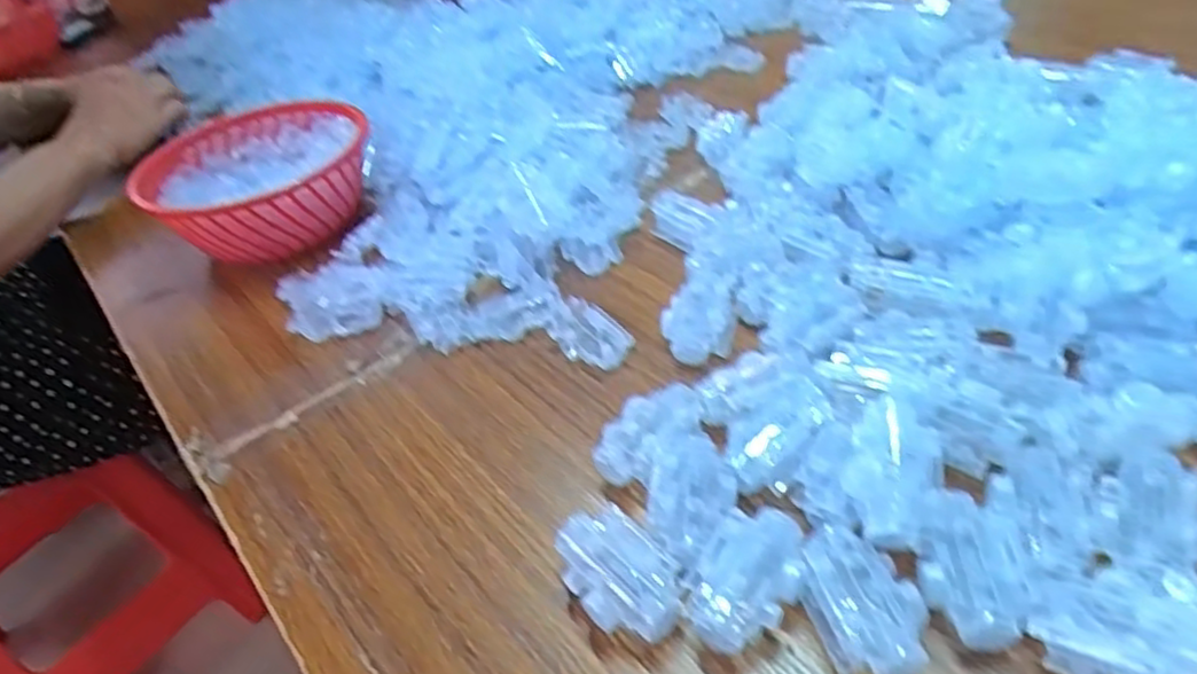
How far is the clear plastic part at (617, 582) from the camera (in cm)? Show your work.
Edge pixels: (565, 521), (673, 628)
Real span ≈ 7.6 cm
Span in pixels = √((673 − 565)² + (628 − 521)²) = 152 px
Focal length ≈ 780 px
Depth = focal length × real span ÷ span in pixels = 780 × 7.6 ÷ 152 = 39.0 cm
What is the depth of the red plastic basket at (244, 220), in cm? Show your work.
Edge pixels: (125, 192), (368, 139)
Real span ≈ 23.4 cm
Span in pixels = √((368 − 125)² + (192 − 139)²) = 249 px
Depth = focal length × real span ÷ span in pixels = 780 × 23.4 ÷ 249 = 73.3 cm
